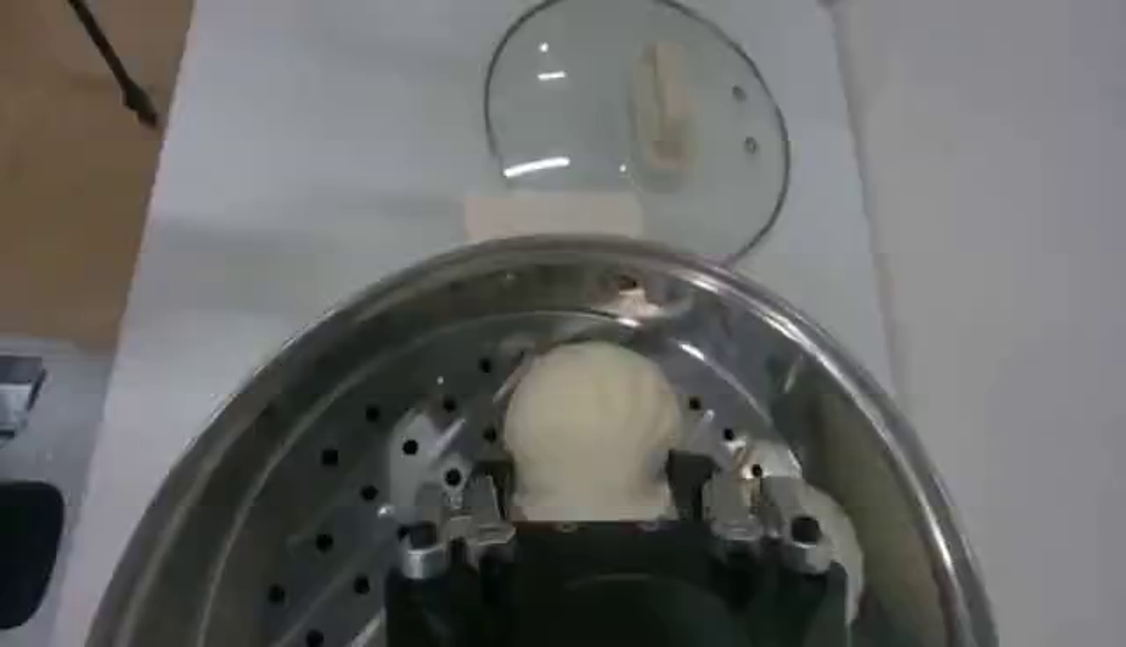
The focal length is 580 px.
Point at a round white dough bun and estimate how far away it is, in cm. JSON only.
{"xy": [595, 419], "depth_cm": 20.0}
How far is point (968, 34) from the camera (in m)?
0.467
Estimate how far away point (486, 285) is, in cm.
23.5
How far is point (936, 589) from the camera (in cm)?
22.6
